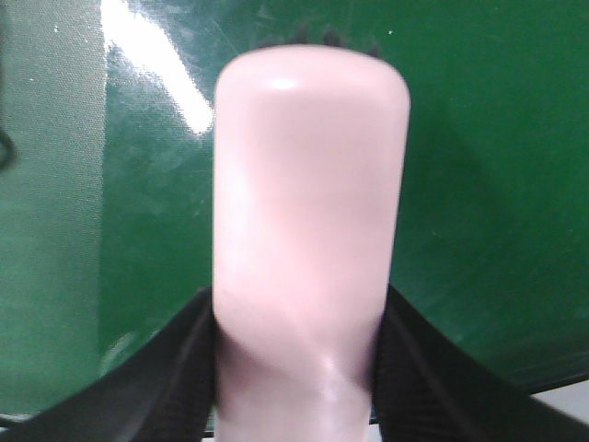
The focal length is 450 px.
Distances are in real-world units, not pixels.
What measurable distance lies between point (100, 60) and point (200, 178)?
78 mm

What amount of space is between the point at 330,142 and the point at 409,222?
6.70 inches

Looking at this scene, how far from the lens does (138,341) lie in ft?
0.885

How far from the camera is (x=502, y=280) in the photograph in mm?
255

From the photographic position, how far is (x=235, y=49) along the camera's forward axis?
0.764 ft

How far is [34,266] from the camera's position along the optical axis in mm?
262

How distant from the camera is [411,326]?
97mm

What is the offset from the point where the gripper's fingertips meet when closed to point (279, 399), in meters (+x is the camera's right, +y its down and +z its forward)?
(-0.003, 0.013, -0.018)

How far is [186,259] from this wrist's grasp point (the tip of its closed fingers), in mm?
150

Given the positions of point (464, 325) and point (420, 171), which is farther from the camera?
point (464, 325)

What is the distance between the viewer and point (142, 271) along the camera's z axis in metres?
0.260

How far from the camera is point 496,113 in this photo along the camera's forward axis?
0.233 m

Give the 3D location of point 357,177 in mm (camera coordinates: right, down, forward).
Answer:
(13, -6, 93)

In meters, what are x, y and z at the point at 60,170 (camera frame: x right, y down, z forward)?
(-0.127, -0.019, 0.251)

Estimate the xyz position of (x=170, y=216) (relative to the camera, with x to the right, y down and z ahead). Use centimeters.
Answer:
(-6.8, 0.6, 25.3)

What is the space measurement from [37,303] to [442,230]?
23.5 centimetres

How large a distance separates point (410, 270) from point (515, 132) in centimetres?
9.1

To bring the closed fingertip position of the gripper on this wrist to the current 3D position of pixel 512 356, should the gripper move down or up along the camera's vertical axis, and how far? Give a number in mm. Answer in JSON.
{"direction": "down", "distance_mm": 58}

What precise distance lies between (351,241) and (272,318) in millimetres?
24

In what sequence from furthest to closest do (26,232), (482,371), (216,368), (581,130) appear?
(26,232) → (581,130) → (216,368) → (482,371)

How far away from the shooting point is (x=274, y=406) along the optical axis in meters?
0.103

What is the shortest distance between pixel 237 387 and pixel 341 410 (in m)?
0.043

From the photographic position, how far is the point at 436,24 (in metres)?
0.224

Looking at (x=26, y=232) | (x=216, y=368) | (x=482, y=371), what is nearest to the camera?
(x=482, y=371)

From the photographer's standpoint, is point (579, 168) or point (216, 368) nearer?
point (216, 368)

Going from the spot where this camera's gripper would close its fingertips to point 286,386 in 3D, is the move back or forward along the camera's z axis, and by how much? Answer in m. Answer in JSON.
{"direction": "back", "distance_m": 0.022}

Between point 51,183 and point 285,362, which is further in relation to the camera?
point 51,183
